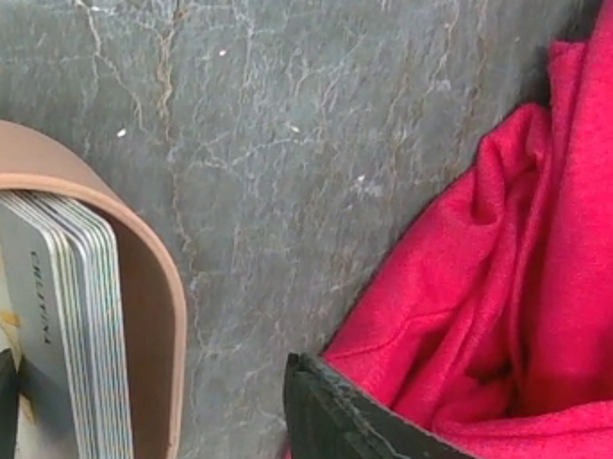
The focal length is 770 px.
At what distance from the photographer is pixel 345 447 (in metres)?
0.103

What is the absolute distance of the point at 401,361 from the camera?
0.758 feet

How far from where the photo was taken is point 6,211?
0.125m

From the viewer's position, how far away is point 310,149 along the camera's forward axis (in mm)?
203

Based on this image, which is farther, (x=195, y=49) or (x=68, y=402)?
(x=195, y=49)

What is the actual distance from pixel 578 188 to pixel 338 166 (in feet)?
0.193

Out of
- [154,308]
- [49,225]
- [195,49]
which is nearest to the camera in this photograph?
[49,225]

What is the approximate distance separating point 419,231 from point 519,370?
1.96 inches

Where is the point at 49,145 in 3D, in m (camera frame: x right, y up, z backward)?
(-0.049, 0.016, -0.142)

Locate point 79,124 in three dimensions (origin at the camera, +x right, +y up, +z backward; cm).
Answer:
(-5.0, 2.4, -16.7)

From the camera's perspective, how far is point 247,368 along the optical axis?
22.5 centimetres

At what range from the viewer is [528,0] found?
0.721 feet

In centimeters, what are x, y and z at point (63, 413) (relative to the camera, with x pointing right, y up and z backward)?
(-4.3, -3.3, -13.2)

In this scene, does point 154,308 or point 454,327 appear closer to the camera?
point 154,308

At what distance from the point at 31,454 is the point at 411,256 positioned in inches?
4.71

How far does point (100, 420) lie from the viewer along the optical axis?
5.19 inches

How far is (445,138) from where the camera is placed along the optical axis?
22.6 cm

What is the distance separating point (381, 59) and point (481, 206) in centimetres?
5.3

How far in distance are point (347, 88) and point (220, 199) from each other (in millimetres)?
42

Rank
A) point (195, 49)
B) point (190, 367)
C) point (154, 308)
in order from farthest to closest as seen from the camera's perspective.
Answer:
point (190, 367)
point (195, 49)
point (154, 308)

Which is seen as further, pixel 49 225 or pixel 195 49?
pixel 195 49

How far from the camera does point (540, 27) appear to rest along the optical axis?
0.226 m

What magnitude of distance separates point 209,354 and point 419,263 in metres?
0.064
